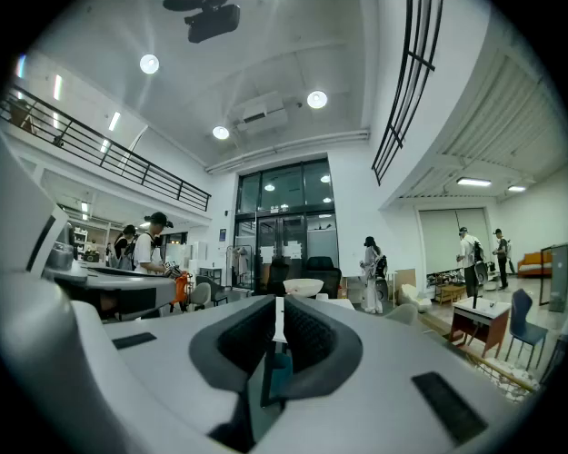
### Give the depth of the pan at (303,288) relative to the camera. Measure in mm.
approx. 789 millimeters

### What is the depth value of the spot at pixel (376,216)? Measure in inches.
approx. 123.1 inches

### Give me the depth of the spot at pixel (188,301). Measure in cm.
approx. 126.6 centimeters

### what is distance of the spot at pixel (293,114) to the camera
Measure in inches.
approx. 142.0 inches

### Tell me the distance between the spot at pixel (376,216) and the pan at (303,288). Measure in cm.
approx. 331.0 centimeters

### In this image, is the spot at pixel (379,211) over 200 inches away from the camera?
no

